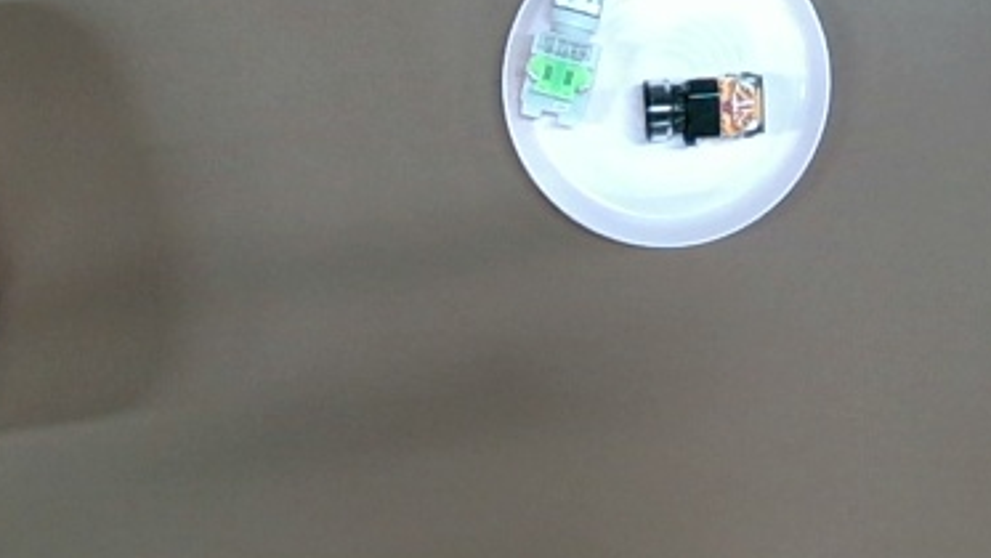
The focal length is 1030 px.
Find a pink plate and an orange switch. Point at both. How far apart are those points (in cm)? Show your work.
Pink plate: pixel (670, 192), depth ≈ 60.3 cm
Orange switch: pixel (705, 104), depth ≈ 57.5 cm
Offset in the image plane ≈ 5.1 cm
Depth offset = 60.3 - 57.5 = 2.8 cm
Total distance = sqrt(offset in the image plane^2 + depth offset^2) = sqrt(5.1^2 + 2.8^2) = 5.8 cm
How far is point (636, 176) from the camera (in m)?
0.60
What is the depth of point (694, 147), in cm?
59.9
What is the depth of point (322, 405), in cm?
63.3
